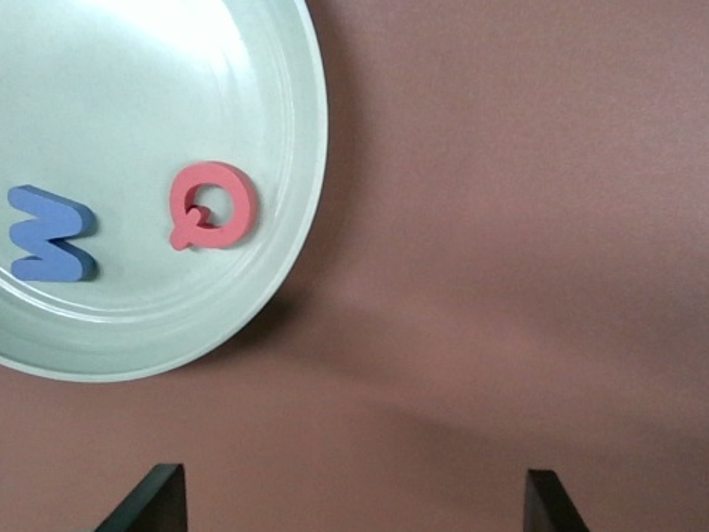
1. Along the image's horizontal axis, which side of the jaws does the letter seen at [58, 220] fall on?
Left
2. Relative to the pale mint-green round plate seen at [98, 57], is the gripper on the right or the left in this photo?
Right
3. Quick one: down or up in the image to get the gripper lined up with the letter?
Up
4. Using the pale mint-green round plate seen at [98, 57] as the origin, is the letter up or down along the image's vertical axis?
Down
